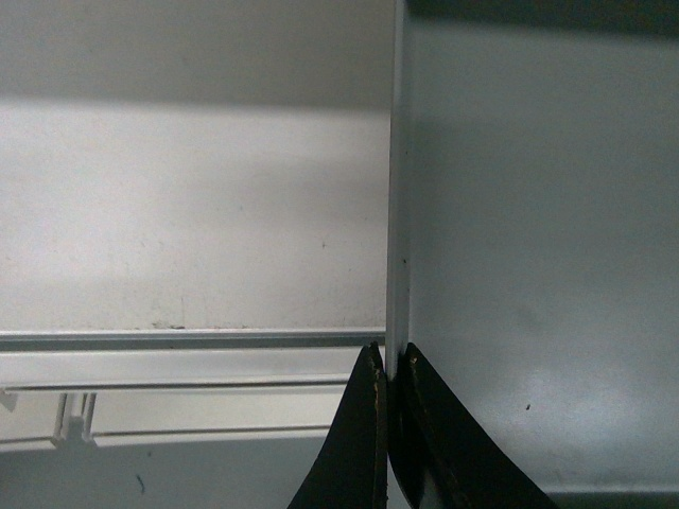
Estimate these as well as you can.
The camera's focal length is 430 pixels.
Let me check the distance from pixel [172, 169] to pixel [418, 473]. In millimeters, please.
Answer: Looks like 199 mm.
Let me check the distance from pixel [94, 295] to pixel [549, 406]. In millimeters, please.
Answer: Looks like 190 mm.
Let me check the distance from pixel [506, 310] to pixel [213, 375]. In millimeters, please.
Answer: Looks like 146 mm.
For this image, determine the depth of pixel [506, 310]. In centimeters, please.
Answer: That's 11 cm.
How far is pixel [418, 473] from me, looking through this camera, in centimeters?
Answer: Roughly 8 cm.
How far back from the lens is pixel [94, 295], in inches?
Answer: 8 in from the camera.
